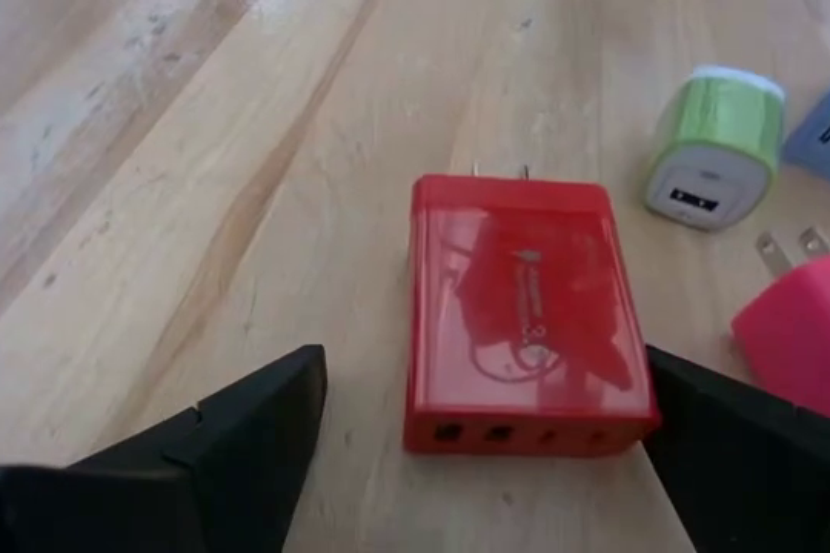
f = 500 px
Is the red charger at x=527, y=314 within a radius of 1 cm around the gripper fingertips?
No
